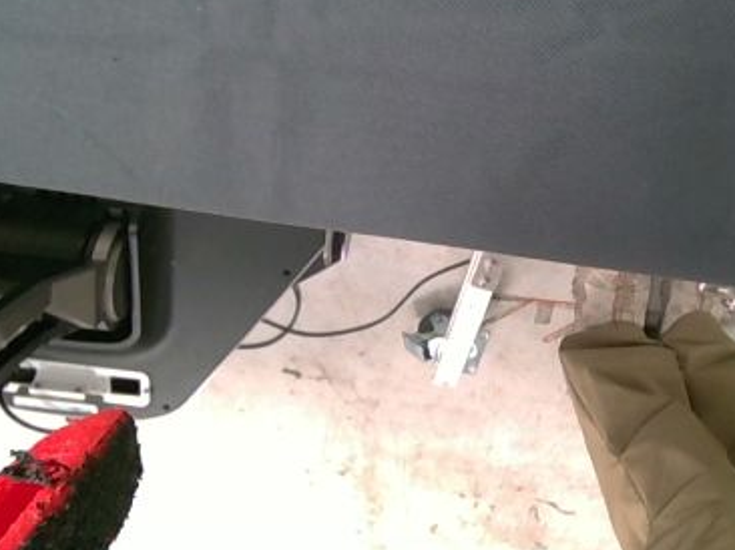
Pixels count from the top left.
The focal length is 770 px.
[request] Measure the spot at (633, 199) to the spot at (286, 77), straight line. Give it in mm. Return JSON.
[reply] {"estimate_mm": 113}
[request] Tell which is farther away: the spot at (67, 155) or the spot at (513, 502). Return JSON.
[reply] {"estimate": "spot at (513, 502)"}
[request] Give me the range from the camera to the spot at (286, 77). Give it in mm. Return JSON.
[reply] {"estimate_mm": 224}
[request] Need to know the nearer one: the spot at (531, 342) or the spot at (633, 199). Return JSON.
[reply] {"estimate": "spot at (633, 199)"}
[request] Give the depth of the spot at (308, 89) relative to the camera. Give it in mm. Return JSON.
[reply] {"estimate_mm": 225}
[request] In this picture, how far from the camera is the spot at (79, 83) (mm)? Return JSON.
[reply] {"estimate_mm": 229}
